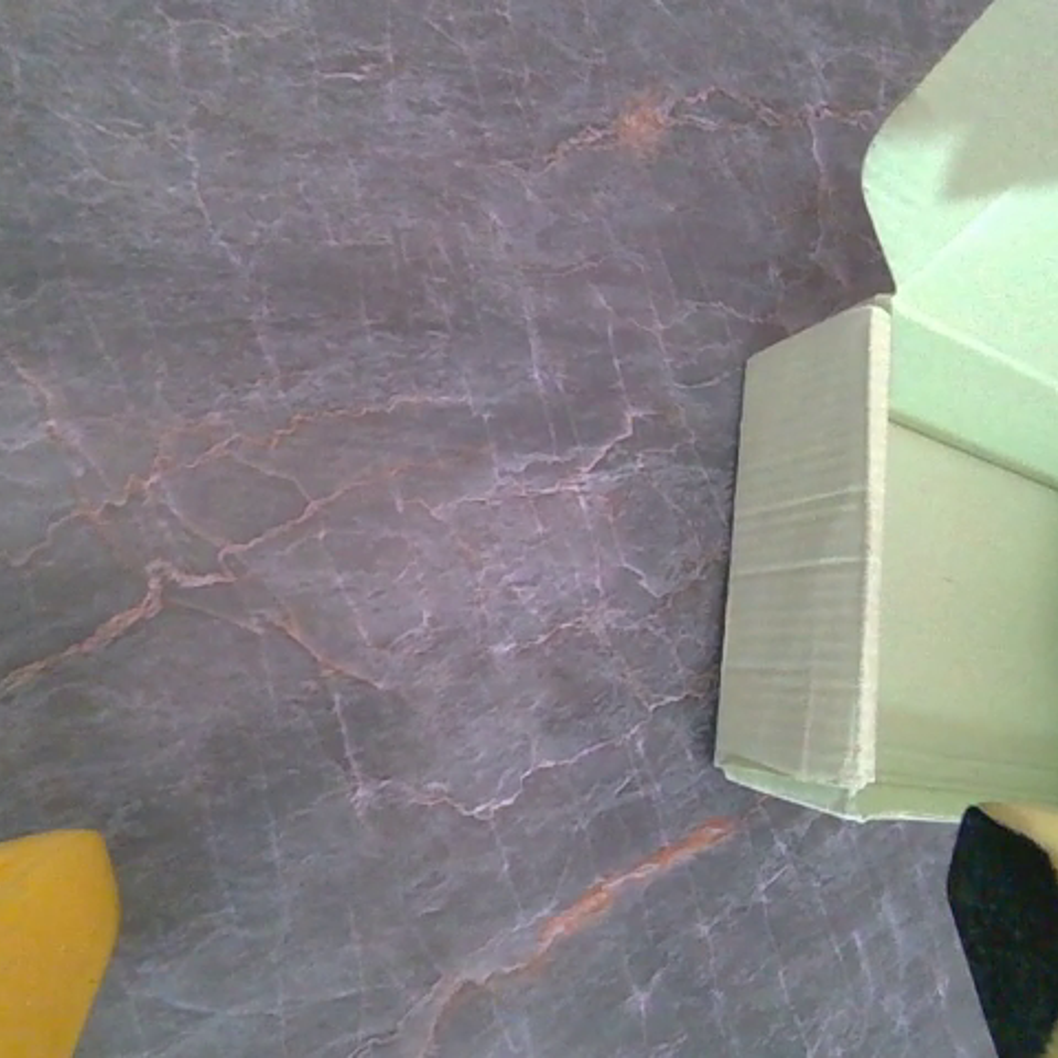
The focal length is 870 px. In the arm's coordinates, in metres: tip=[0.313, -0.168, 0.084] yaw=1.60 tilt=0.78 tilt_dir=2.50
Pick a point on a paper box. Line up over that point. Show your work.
Paper box: pixel (977, 552)
Where the gripper would land: (319, 771)
Error right in the image ≈ 0.194 m
Error up in the image ≈ 0.048 m
Image right, in the arm's axes = (cos(yaw), sin(yaw)) = (cos(1.60), sin(1.60)) = (-0.029, 1.000)
Image up, in the arm's axes = (-sin(yaw), cos(yaw)) = (-1.000, -0.029)
Move = error right × image right + error up × image up = 0.194 × (-0.029, 1.000) + 0.048 × (-1.000, -0.029) = (-0.054, 0.193) m
New position = tip + move = (0.313, -0.168) + (-0.054, 0.193) = (0.259, 0.025) m
Distance to move = √((-0.054)² + 0.193²) = 0.200 m
Lined up to begin with (within 0.02 m)? 0.200 ≥ 0.02, so no
